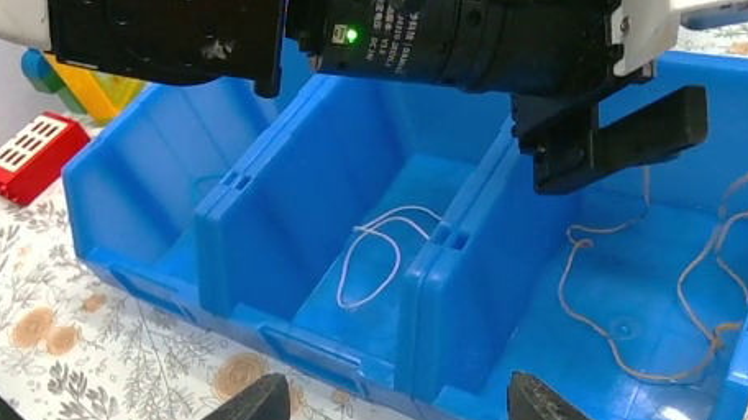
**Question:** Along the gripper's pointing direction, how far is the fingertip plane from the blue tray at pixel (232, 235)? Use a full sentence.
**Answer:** The approach depth from the fingertips to the blue tray at pixel (232, 235) is about 0.205 m.

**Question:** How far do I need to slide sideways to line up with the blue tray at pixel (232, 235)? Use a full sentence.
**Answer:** The TCP must translate sideways to align with the blue tray at pixel (232, 235), by 0.104 m left.

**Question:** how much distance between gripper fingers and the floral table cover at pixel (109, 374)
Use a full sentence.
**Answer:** Measured from the fingertips, the floral table cover at pixel (109, 374) is 0.402 m away.

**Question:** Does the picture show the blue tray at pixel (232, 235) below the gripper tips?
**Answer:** No.

